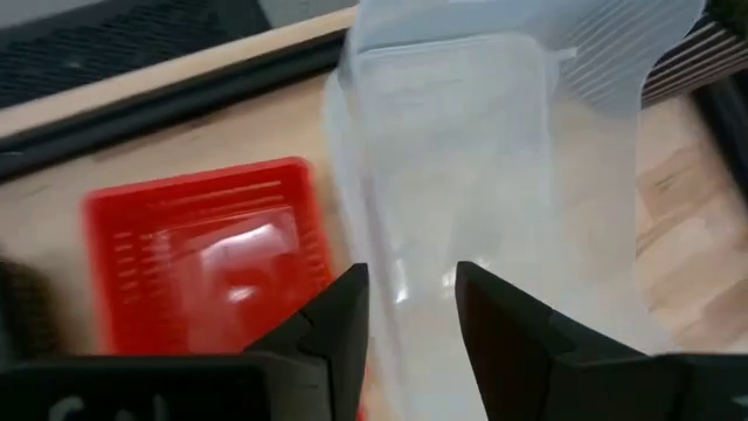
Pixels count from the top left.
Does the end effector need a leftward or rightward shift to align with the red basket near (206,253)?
left
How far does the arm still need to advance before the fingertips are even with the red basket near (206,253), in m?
0.130
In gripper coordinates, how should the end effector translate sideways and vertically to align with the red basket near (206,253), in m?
left: 0.124; down: 0.054
